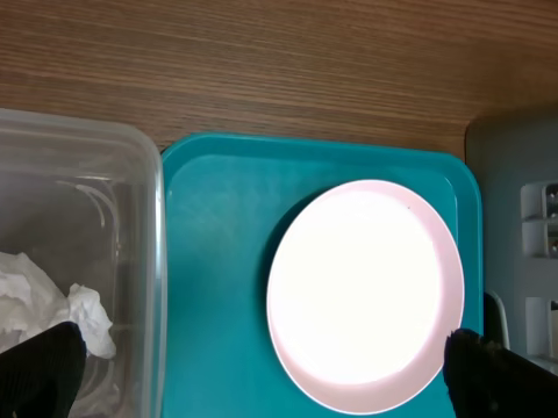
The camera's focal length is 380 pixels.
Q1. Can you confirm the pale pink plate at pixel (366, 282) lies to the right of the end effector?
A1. yes

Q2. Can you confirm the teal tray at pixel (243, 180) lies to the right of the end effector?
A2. no

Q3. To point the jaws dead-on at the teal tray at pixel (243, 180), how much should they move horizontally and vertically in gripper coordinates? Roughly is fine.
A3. Left by 0.02 m, then down by 0.04 m.

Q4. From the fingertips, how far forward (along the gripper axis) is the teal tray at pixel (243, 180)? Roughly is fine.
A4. About 0.21 m.

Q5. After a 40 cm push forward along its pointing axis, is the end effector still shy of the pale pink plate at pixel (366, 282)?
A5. no

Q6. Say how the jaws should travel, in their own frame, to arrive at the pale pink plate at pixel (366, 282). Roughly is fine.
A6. Right by 0.09 m, then down by 0.13 m, then forward by 0.19 m.

